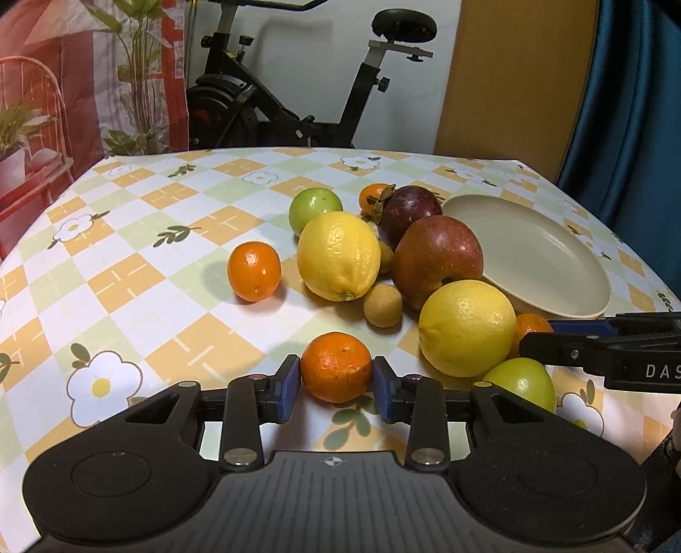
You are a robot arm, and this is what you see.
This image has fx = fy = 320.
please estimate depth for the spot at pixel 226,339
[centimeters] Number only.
19
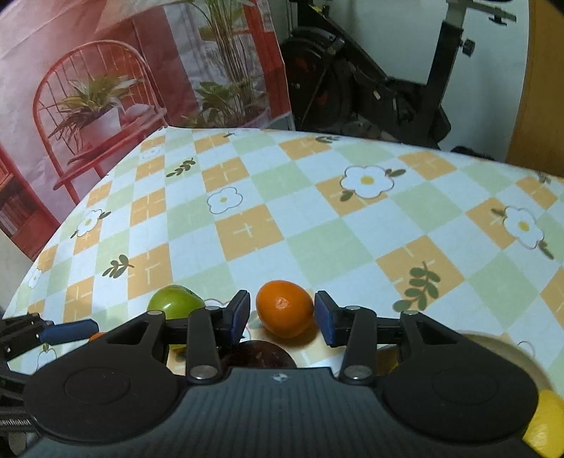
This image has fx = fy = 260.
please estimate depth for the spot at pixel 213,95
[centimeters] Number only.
83
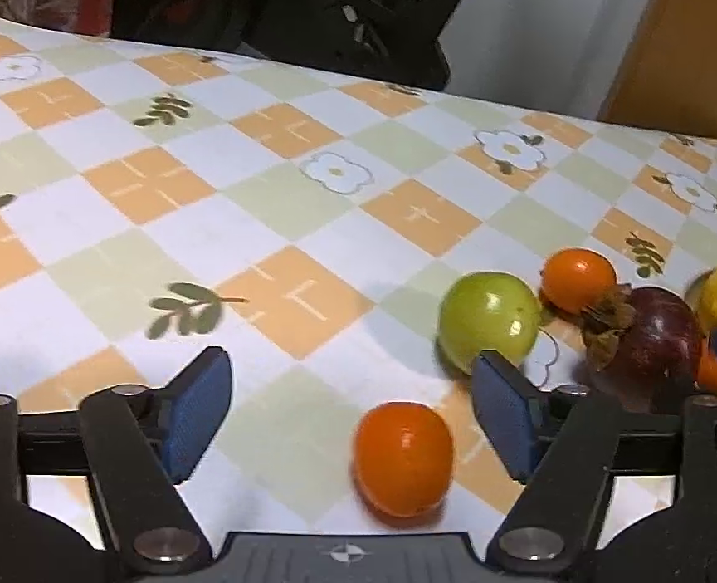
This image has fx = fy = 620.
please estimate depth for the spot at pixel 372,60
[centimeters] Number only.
108
